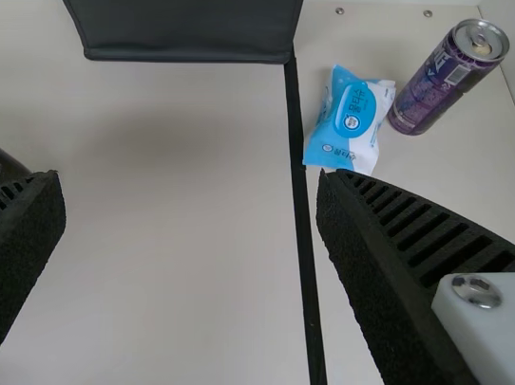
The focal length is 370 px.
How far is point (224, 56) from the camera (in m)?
0.531
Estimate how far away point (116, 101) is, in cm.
50.8
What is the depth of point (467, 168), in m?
0.474
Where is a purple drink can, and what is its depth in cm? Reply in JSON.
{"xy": [474, 47], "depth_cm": 36.4}
